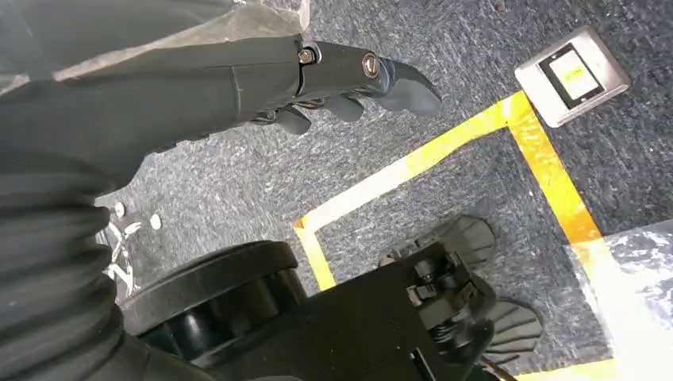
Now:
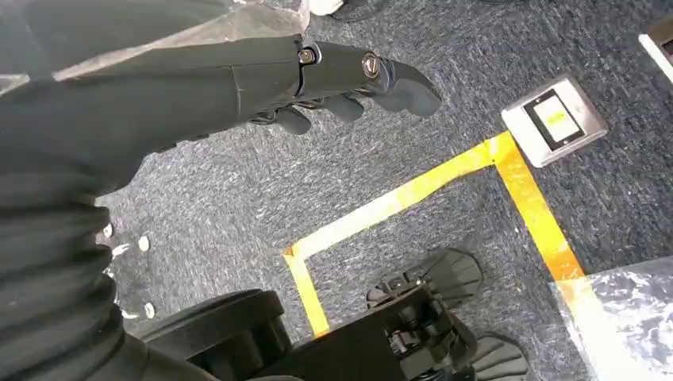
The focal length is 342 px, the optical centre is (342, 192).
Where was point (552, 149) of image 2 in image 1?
[569, 108]
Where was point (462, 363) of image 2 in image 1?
[480, 315]
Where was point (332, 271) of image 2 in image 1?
[343, 242]
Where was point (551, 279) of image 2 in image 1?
[566, 241]
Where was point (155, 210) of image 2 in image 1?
[165, 188]
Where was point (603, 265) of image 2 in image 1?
[621, 226]
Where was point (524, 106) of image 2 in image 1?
[540, 63]
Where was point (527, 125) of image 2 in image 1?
[542, 83]
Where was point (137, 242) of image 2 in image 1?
[149, 220]
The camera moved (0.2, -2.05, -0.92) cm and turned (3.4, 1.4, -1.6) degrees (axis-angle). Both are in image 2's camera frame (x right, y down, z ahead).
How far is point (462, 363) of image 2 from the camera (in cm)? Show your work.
In image 1: (480, 315)
Lens distortion: small
With the camera's turn undone = (480, 315) rotated by (-3.4, -1.4, 1.6) degrees = (470, 341)
Shift in y = 341 − 363 = -22 px
Pixels from centre = 341 − 192 = 149 px
Depth = (focal length × move down − pixels from centre × move ahead) ÷ shift = (342 × (-2.05) − 149 × (-0.92)) ÷ (-22) = (-701.1 − (-137.08)) ÷ (-22) = -564.02 ÷ (-22) = 25.6 cm
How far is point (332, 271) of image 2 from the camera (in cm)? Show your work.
In image 1: (343, 242)
Lens distortion: small
With the camera's turn undone = (343, 242) rotated by (-3.4, -1.4, 1.6) degrees = (333, 263)
Shift in y = 263 − 271 = -8 px, too small to triangulate
Depth ≈ 73.9 cm
